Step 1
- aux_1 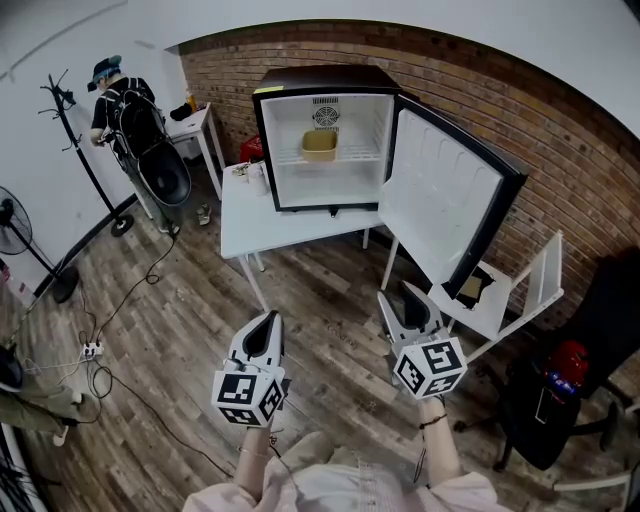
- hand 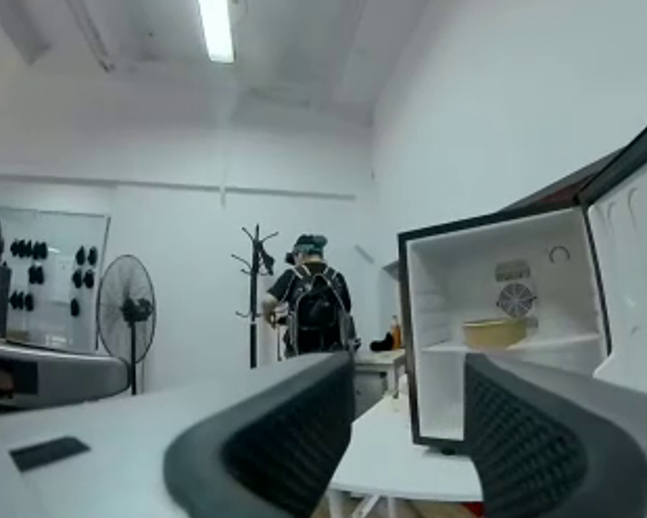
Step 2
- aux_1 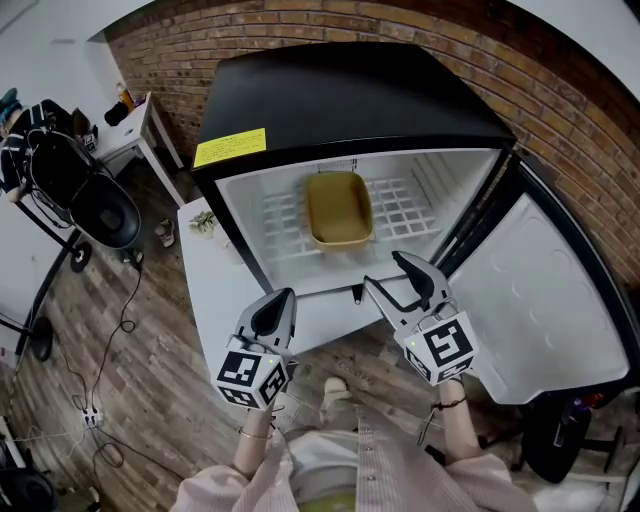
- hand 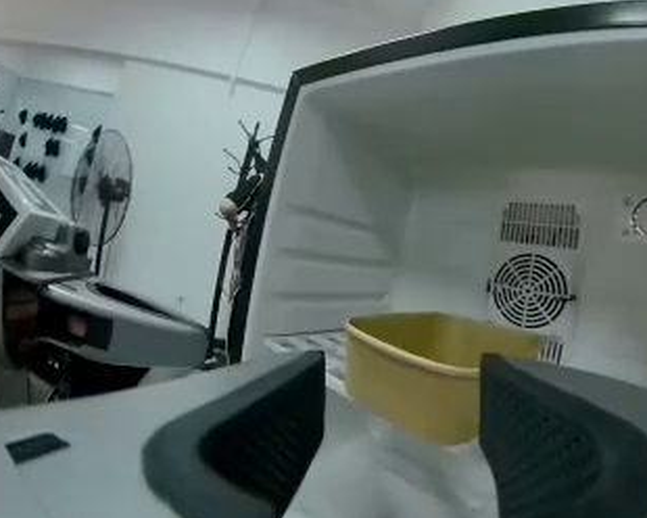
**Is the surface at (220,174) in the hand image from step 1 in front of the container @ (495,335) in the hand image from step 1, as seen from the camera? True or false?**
False.

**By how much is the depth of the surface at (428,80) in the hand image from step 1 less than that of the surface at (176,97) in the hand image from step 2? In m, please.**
0.60

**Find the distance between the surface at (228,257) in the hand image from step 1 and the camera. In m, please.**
2.80

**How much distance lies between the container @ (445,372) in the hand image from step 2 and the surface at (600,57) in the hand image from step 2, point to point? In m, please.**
0.20

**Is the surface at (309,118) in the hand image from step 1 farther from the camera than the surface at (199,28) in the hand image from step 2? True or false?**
True.

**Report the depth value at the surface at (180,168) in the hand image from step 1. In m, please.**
2.86

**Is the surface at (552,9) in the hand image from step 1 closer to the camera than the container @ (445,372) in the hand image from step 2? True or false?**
False.

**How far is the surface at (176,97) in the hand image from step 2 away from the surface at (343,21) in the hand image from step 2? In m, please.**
1.58

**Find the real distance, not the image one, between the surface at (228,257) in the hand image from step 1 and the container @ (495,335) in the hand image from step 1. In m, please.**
2.54

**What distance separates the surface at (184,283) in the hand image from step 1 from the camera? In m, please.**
2.71

